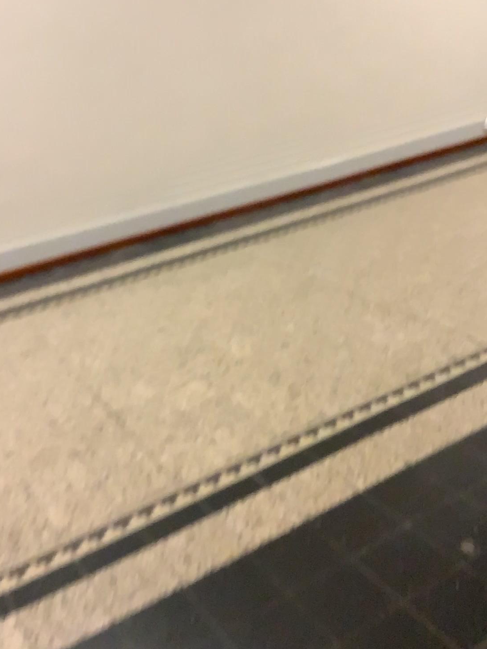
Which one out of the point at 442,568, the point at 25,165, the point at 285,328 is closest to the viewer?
the point at 442,568

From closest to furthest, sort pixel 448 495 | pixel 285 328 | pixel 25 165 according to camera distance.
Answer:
pixel 448 495, pixel 285 328, pixel 25 165

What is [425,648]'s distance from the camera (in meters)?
1.64

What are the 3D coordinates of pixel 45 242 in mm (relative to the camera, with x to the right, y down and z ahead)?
(-1318, -549, 4764)

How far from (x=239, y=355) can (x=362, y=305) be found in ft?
2.42

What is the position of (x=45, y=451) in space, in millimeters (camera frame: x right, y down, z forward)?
(-719, 463, 2640)

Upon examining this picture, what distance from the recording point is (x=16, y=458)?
2625 millimetres

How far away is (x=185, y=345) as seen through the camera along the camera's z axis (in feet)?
11.0

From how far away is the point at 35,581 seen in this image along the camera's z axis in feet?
6.75

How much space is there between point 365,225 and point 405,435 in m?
2.46

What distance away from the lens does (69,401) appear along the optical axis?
298 cm

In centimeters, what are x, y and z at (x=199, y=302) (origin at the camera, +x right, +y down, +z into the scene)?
(-24, -12, 390)

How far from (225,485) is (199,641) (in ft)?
2.04

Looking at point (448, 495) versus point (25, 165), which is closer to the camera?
point (448, 495)

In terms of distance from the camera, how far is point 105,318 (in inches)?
152

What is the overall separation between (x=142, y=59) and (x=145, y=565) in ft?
12.2

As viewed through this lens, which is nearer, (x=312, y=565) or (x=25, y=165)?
(x=312, y=565)

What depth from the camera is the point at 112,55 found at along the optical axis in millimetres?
4651

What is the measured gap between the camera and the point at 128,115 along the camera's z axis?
15.9 feet

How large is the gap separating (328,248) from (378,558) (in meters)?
2.81

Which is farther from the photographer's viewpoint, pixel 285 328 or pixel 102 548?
pixel 285 328

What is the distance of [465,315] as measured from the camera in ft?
10.7

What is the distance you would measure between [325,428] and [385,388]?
0.94 ft
